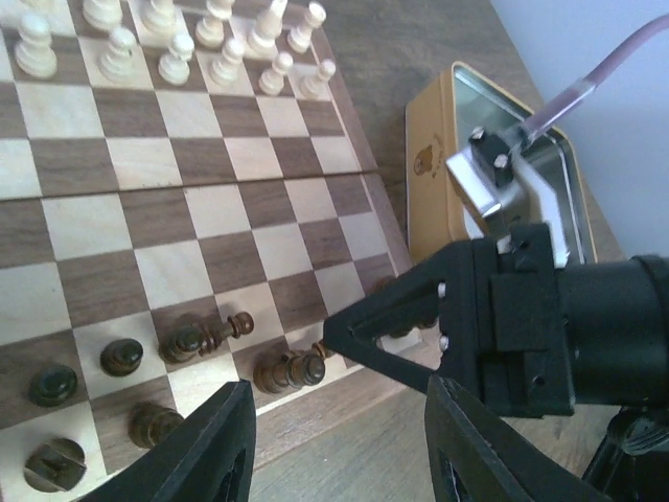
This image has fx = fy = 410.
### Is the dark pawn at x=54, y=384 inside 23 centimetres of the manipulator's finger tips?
Yes.

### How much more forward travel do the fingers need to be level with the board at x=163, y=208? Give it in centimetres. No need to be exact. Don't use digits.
Twelve centimetres.

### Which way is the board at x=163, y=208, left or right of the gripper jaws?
Left.

